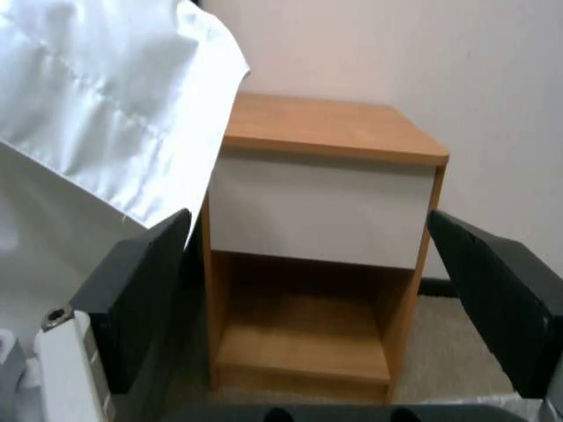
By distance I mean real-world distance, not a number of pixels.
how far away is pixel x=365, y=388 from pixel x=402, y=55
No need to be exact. It comes to 58 centimeters.
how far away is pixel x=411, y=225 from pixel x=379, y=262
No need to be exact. It comes to 7 centimeters.
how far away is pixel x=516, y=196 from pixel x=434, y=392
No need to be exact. It comes to 47 centimeters.
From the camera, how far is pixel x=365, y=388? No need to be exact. Approximately 61 centimeters.
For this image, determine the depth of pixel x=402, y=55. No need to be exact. Estimated at 69 centimeters.
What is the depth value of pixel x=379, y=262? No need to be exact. The camera is 50 centimeters from pixel x=379, y=262.
